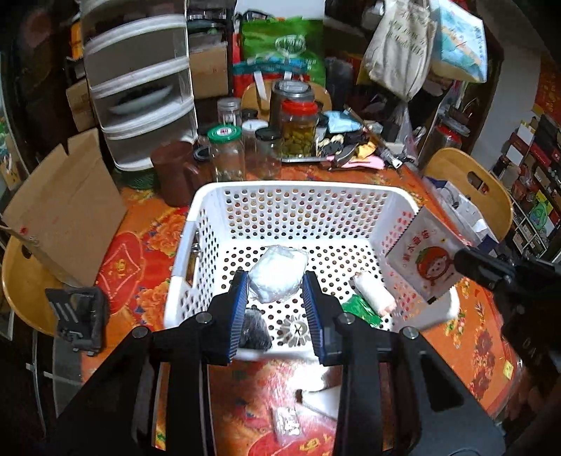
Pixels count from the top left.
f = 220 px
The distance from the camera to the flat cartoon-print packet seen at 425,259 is 143 mm.
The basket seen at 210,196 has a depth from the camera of 276 mm.
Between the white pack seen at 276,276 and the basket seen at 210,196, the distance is 194 mm.
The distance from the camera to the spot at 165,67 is 291 mm.
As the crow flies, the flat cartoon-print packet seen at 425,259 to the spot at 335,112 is 566 mm.
